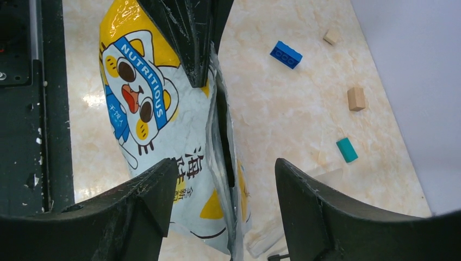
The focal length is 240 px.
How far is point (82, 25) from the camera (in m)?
0.441
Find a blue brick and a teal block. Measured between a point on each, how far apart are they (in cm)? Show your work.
Blue brick: pixel (284, 54), depth ≈ 51.4 cm
Teal block: pixel (344, 146), depth ≈ 50.4 cm
Difference in the image plane ≈ 24.0 cm
Depth difference = 51.4 - 50.4 = 1.0 cm
Total distance = √(difference in the image plane² + depth difference²) = √(24.0² + 1.0²) = 24.0 cm
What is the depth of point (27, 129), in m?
0.369
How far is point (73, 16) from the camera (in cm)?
44.2
